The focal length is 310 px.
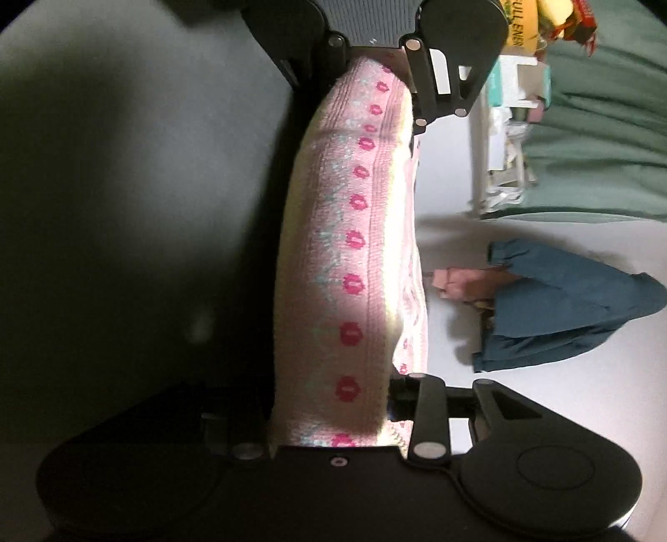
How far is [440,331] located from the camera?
1461 mm

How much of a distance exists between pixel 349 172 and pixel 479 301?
48.97 inches

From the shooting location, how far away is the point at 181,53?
0.07m

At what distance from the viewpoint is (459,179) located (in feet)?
3.18

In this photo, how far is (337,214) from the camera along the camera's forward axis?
0.10 meters

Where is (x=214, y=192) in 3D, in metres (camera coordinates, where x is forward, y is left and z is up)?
(0.101, 0.045, 0.034)

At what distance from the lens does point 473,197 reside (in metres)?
1.05

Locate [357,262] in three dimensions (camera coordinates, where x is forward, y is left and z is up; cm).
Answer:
(9.9, -0.5, 0.8)

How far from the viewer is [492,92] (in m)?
0.63

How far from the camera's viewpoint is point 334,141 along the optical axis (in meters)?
0.11

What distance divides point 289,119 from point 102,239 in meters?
0.11

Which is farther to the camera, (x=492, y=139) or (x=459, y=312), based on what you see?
(x=459, y=312)

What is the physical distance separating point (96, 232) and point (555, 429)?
126mm

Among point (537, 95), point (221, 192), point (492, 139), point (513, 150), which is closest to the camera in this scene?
point (221, 192)

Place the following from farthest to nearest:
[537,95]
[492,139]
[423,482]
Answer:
1. [492,139]
2. [537,95]
3. [423,482]

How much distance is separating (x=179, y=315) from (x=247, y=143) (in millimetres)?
73

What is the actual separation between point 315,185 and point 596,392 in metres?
1.63

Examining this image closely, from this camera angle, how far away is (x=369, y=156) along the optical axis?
0.11 meters

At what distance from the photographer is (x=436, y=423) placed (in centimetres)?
6.8

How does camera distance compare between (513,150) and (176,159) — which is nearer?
(176,159)

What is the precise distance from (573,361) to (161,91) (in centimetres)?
161.0

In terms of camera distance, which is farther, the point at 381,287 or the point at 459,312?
the point at 459,312

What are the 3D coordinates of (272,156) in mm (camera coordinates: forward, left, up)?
(132, 31, 61)
